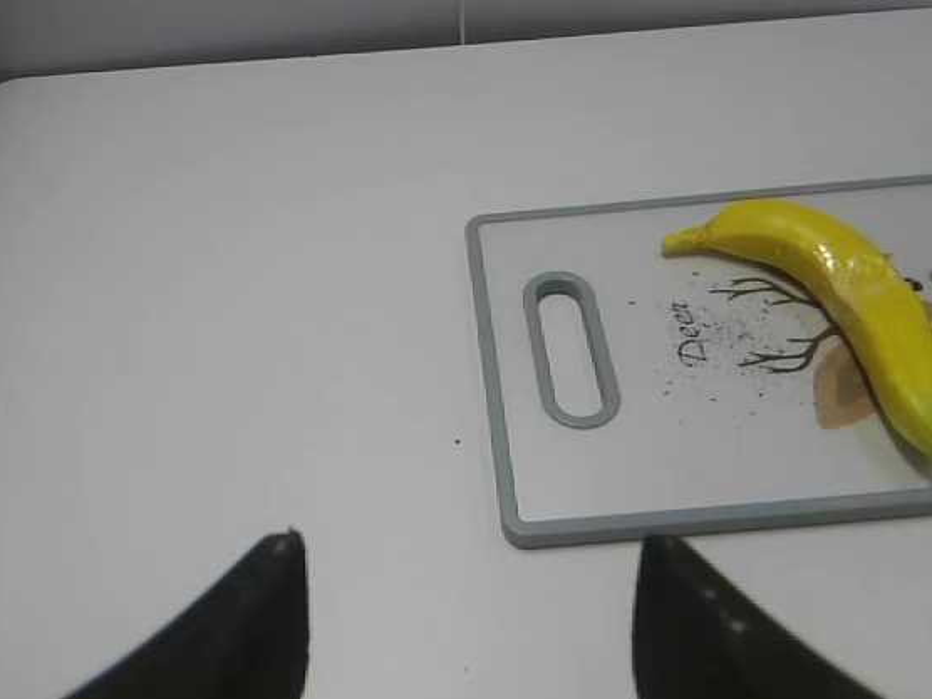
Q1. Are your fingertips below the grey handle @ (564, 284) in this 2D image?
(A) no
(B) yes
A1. (B)

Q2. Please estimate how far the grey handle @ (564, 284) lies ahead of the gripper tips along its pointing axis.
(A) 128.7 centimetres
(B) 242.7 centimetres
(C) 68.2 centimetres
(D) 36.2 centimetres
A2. (D)

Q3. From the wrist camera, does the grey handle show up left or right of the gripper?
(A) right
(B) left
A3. (A)

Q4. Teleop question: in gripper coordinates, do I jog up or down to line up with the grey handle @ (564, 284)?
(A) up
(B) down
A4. (B)

